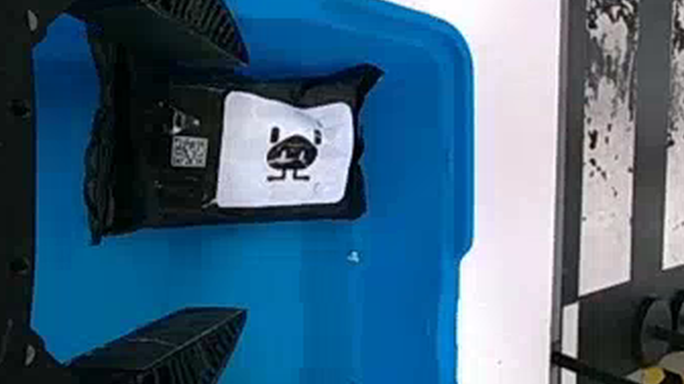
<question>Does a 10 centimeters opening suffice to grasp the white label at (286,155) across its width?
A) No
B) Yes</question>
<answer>B</answer>
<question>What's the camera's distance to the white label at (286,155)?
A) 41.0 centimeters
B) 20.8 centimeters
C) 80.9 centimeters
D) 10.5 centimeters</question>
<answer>B</answer>
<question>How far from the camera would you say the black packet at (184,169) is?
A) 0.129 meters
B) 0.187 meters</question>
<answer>B</answer>
